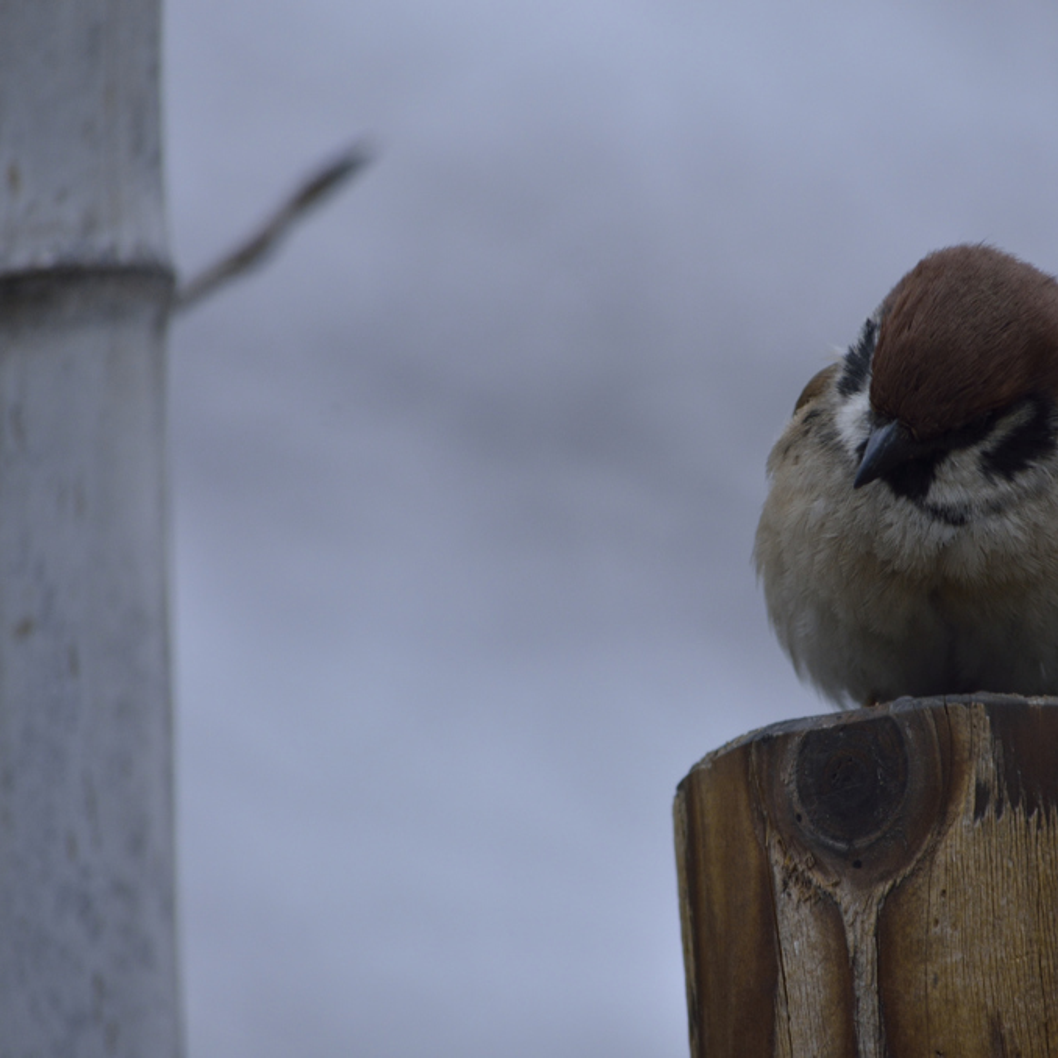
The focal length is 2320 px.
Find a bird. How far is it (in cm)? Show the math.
Position in the image: (965, 500)
Opposite edges: (943, 695), (997, 250)
Size in pixels = sqrt((997 - 943)^2 + (695 - 250)^2) = 448 px
Physical size: about 6.9 cm
Distance from the camera = focal length * physical size / size in pixels = 2320 * 6.9 / 448 = 35.7 cm
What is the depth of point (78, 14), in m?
0.201
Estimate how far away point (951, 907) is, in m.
0.248
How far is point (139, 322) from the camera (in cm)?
20.1
